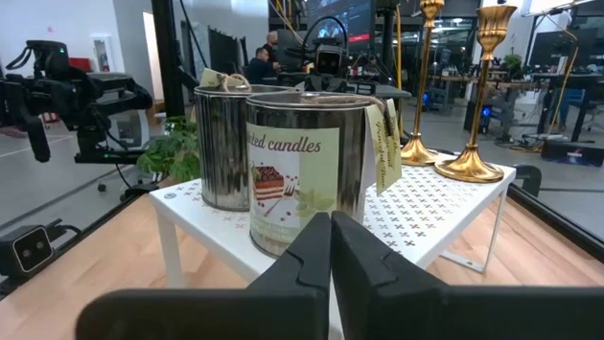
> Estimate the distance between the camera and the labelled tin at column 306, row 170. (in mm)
159 millimetres
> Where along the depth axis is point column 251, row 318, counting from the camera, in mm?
36 millimetres
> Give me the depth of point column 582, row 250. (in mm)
437 millimetres
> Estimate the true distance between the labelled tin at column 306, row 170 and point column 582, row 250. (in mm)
497 millimetres
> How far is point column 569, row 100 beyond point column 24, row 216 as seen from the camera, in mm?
1376 millimetres
